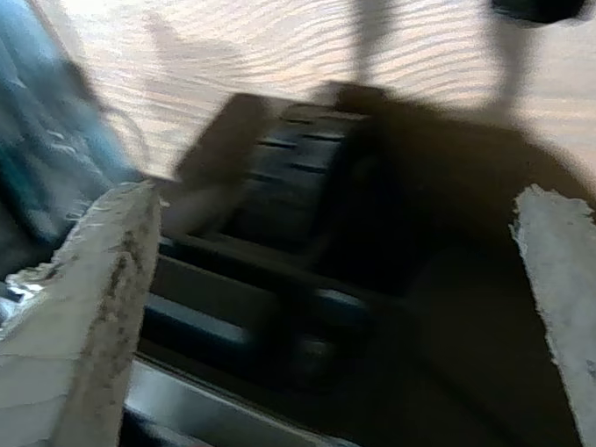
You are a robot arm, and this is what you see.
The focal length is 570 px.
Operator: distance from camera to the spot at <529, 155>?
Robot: 40.4cm.
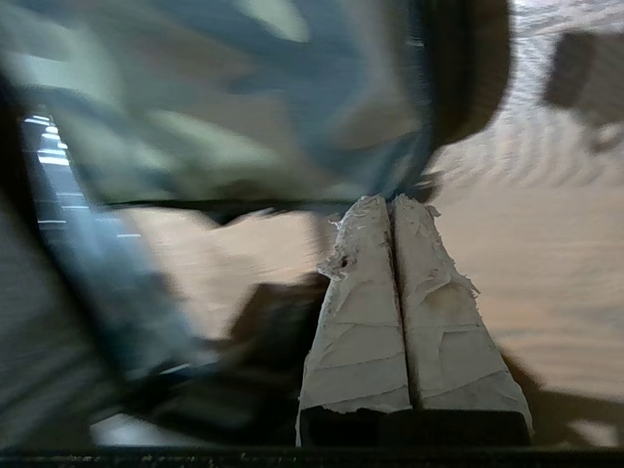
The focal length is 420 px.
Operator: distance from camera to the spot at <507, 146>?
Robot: 36.3cm.
